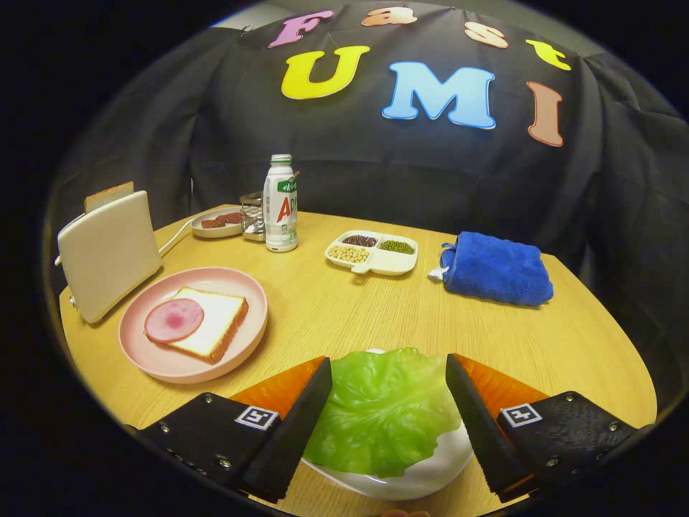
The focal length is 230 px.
Question: How do the spot at <411, 214> and the wooden table at <371, 316> compare, which is closer to the camera? Not visible? Then just say not visible.
Answer: the wooden table at <371, 316>

Question: Find the green lettuce leaf. Give the pixel, then the depth in metres. Not visible? Then just say not visible.
Answer: <381, 410>, 0.114 m

Question: From the camera, how far is the white drink bottle in metres? Not visible? Then just say not visible.
Answer: 0.411 m

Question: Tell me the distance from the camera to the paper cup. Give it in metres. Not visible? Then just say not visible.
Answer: not visible

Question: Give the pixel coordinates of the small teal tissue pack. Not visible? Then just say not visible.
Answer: not visible

